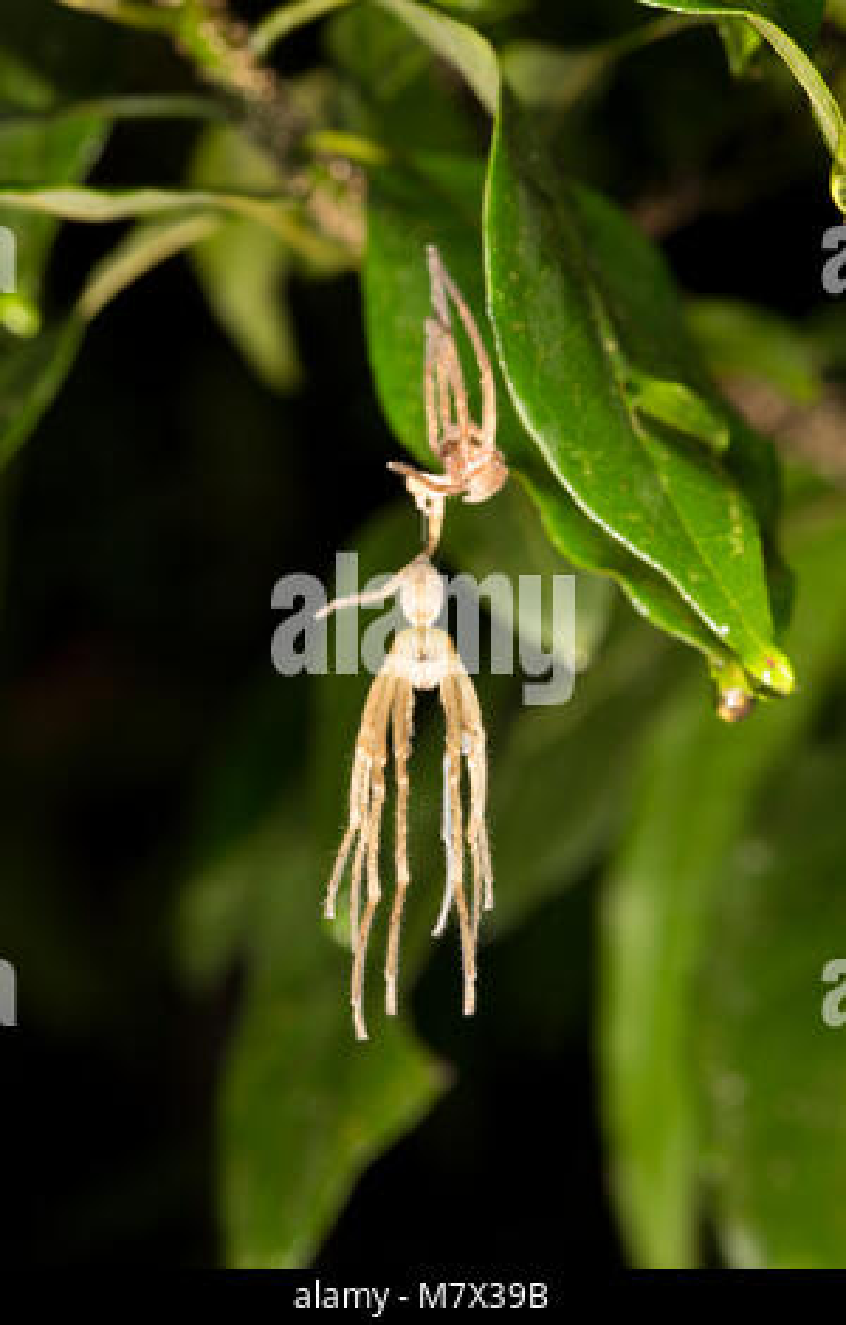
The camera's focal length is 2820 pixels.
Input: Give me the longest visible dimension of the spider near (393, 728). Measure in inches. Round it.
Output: 2 inches
